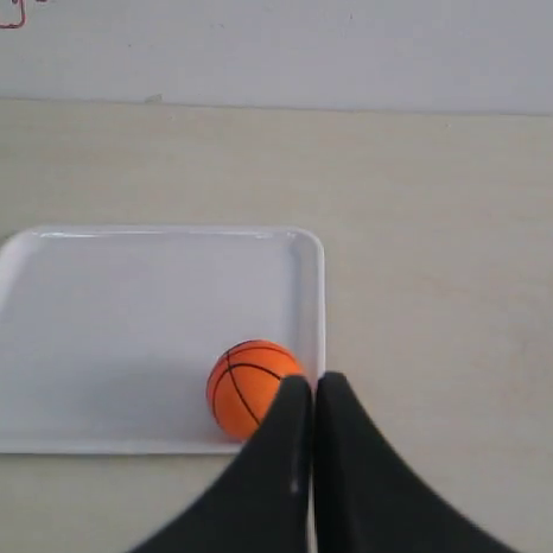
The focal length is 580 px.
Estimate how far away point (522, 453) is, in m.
0.367
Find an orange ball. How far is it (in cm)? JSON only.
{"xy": [245, 379], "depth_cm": 33.6}
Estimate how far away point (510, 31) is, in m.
0.561
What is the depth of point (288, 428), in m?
0.092
